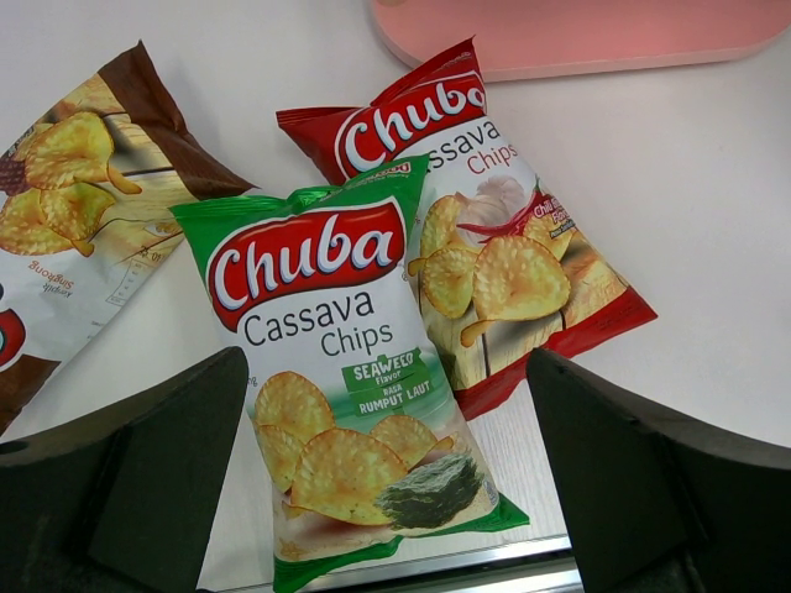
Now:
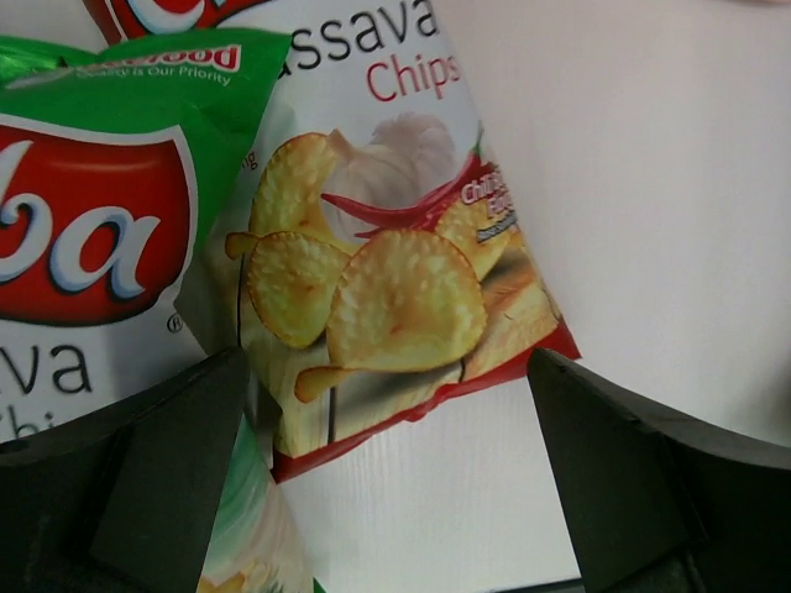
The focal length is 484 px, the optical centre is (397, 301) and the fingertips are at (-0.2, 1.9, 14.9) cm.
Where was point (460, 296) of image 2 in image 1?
[548, 270]
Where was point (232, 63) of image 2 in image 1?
[407, 169]
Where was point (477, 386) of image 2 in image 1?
[576, 332]
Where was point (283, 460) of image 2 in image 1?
[460, 393]
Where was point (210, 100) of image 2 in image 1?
[402, 184]
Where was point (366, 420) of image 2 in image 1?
[508, 357]
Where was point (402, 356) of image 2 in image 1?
[520, 309]
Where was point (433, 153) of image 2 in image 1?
[511, 194]
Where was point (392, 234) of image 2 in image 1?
[498, 239]
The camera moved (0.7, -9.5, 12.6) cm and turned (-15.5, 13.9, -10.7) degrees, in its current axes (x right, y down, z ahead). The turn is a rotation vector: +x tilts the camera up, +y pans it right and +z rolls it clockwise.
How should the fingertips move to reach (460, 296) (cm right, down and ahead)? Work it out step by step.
Match in image 1: (548, 270)
Lens distortion: small
With the camera's turn undone = (548, 270) rotated by (15.5, -13.9, 10.7) degrees = (445, 156)
Disparity in y = 156 − 296 = -140 px
Pixels from centre = 156 − 301 = -145 px
Depth = (focal length × move down − pixels from centre × move ahead) / disparity = (484 × (-9.5) − (-145) × 12.6) / (-140) = (-4598 − (-1827)) / (-140) = -2771 / (-140) = 19.8 cm
Right of the camera = (x − centre x) × depth / focal length = (460 − 397) × 19.8 / 484 = 2.6 cm
Down from the camera = (y − centre y) × depth / focal length = (296 − 301) × 19.8 / 484 = -0.2 cm
Offset = (right, down, depth) − fingertips = (2.6, -0.2, 19.8) − (-0.2, 1.9, 14.9) = (2.8, -2.1, 4.9) cm
Between the fingers? no
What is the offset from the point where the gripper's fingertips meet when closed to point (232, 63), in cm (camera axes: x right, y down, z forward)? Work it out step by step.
Match in image 1: (407, 169)
Lens distortion: small
With the camera's turn undone = (407, 169) rotated by (15.5, -13.9, 10.7) degrees = (323, 2)
Disparity in x = 323 − 232 = 91 px
Pixels from centre = 323 − 397 = -74 px
Depth = (focal length × move right − pixels from centre × move ahead) / disparity = (484 × 0.7 − (-74) × 12.6) / 91 = (338.8 − (-932.4)) / 91 = 1271.2 / 91 = 14.0 cm
Right of the camera = (x − centre x) × depth / focal length = (232 − 397) × 14.0 / 484 = -4.8 cm
Down from the camera = (y − centre y) × depth / focal length = (63 − 301) × 14.0 / 484 = -6.9 cm
Offset = (right, down, depth) − fingertips = (-4.8, -6.9, 14.0) − (-0.2, 1.9, 14.9) = (-4.6, -8.8, -0.9) cm
Between the fingers? no
